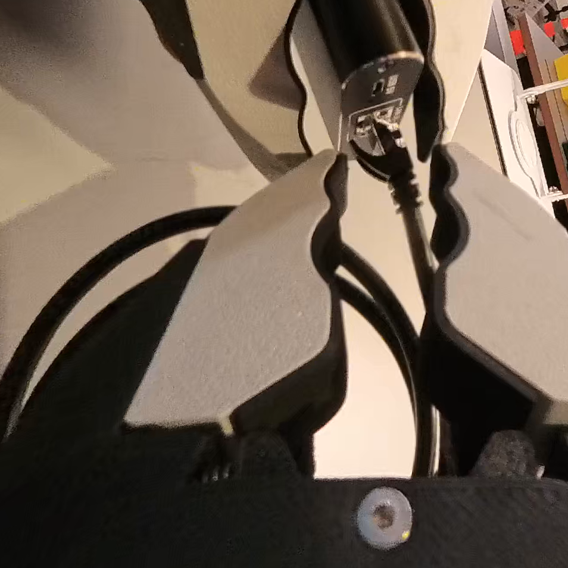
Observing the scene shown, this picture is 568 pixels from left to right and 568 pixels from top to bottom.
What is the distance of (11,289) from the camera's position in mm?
155

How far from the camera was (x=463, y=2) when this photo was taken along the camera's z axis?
0.376ft

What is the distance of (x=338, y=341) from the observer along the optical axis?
0.077 meters

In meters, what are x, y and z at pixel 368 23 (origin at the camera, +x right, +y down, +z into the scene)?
(0.020, -0.063, 0.104)

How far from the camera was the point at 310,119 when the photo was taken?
0.816ft

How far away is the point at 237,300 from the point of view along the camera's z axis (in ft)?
0.284

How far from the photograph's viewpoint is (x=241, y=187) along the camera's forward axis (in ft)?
0.705

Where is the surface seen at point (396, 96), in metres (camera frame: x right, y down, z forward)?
(0.029, -0.048, 0.113)

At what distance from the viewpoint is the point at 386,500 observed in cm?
5.6

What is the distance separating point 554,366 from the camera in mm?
66

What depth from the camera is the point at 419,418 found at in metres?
0.127

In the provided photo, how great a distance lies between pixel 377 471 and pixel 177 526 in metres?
0.218

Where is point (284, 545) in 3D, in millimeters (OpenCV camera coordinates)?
(1, 25, 55)
